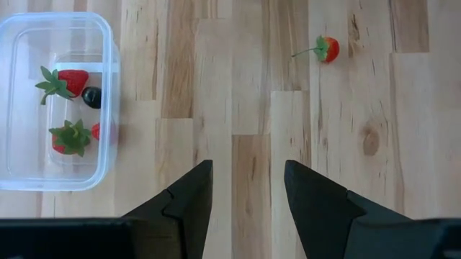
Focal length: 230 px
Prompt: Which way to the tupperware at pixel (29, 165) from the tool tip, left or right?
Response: left

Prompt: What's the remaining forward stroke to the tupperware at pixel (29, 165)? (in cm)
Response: 14.4 cm

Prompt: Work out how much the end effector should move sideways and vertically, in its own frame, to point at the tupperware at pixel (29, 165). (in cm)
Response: left: 24.9 cm, down: 7.5 cm

